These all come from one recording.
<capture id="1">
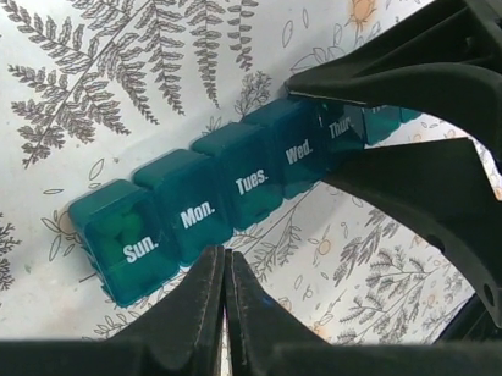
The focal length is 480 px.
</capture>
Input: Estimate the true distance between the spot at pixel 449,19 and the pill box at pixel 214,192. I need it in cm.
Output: 10.9
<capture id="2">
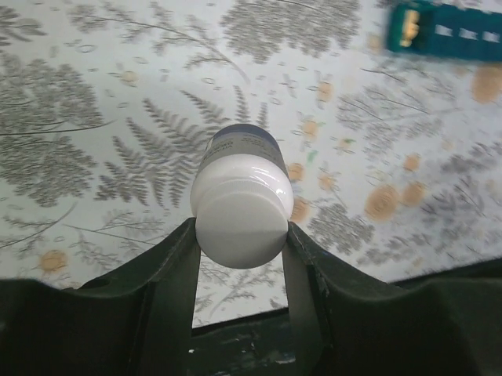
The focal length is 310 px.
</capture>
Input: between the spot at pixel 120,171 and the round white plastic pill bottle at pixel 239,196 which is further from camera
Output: spot at pixel 120,171
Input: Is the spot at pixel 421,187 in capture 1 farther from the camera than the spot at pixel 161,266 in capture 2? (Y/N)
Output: Y
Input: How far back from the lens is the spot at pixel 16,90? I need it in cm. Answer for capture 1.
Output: 15.6
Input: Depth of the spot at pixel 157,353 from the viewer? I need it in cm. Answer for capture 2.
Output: 7.7
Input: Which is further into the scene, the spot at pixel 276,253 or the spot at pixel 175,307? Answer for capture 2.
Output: spot at pixel 276,253
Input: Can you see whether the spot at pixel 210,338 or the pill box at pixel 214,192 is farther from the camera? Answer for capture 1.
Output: pill box at pixel 214,192
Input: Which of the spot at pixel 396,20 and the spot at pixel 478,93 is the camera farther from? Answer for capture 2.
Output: spot at pixel 478,93
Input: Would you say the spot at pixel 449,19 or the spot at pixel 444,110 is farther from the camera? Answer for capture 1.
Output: spot at pixel 449,19
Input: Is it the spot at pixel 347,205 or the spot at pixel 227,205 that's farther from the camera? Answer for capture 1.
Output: spot at pixel 347,205
